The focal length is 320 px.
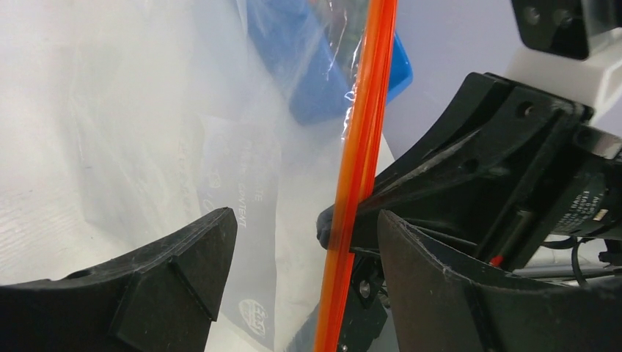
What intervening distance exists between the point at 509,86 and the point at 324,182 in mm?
412

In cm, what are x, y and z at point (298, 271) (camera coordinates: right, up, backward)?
(-2.4, -13.4, -46.4)

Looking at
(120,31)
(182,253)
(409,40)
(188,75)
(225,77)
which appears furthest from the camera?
(409,40)

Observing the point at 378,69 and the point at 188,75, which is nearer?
the point at 378,69

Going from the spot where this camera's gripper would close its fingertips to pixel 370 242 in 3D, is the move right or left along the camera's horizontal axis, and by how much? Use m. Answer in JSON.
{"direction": "right", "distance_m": 0.033}

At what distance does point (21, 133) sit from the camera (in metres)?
0.266

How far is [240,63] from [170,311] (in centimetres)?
44.9

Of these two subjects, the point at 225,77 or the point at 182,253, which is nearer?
the point at 182,253

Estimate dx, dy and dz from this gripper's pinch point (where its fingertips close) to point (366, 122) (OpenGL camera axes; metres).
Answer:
(0.029, 0.044, -0.002)

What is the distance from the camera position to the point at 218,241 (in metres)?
0.129

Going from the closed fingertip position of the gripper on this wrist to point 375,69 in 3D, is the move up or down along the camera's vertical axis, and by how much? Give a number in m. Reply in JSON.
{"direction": "up", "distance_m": 0.067}

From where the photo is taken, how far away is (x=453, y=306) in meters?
0.065

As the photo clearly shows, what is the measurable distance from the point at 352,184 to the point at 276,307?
31.5 centimetres

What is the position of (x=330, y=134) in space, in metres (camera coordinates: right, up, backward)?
(0.029, 0.087, -0.610)

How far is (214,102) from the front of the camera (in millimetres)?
425

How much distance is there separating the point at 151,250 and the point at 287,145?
0.424 metres

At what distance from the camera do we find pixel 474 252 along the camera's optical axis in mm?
161

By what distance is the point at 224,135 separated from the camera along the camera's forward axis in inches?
16.65

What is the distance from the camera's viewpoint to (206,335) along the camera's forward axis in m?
0.117

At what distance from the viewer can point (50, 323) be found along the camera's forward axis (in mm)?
52

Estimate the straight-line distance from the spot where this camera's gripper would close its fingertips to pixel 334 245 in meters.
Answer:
0.027

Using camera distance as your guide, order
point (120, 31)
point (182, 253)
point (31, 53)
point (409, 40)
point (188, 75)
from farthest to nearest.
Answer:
point (409, 40)
point (188, 75)
point (120, 31)
point (31, 53)
point (182, 253)

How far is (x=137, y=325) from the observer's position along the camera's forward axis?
71mm

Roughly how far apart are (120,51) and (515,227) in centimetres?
40.0

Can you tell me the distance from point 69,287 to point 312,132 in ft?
1.728

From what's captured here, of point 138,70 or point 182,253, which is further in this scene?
point 138,70

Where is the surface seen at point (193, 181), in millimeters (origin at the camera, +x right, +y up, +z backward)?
(-144, -2, -373)
